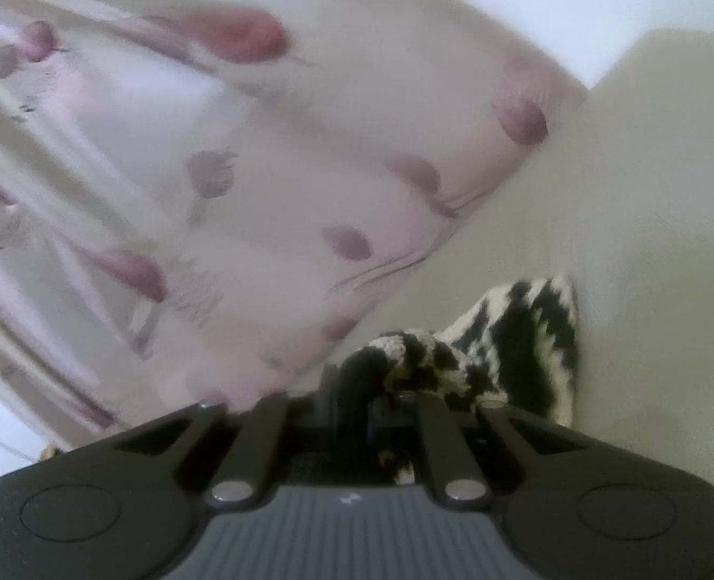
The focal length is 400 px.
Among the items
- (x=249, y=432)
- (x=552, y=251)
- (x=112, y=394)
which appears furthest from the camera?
(x=112, y=394)

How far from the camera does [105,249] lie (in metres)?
0.543

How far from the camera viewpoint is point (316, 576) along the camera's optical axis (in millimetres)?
40

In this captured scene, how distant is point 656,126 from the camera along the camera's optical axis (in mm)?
252

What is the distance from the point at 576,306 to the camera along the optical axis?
0.247m

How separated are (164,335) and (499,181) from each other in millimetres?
599

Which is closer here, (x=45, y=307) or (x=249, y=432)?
(x=249, y=432)

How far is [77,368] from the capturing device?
73.1cm

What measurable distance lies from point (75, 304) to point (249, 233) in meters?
0.462

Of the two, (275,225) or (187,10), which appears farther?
(275,225)

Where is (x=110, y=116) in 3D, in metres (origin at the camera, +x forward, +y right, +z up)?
(0.439, -0.350, 0.244)

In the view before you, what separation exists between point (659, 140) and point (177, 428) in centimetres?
37.0

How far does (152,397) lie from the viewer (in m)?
0.749

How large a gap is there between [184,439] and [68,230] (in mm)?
662

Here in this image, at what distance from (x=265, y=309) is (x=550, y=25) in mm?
529

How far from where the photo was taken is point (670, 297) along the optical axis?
0.568ft

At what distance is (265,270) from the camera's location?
1.753 ft

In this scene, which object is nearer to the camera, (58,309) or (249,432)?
(249,432)

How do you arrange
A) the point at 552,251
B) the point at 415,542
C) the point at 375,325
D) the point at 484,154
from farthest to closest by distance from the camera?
the point at 375,325 → the point at 484,154 → the point at 552,251 → the point at 415,542

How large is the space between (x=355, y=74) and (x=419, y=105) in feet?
0.255

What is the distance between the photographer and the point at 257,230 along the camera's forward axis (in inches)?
19.85

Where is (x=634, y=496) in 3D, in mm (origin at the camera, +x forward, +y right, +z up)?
(47, 46, -34)

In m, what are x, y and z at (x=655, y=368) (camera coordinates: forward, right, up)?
(0.160, 0.156, -0.042)
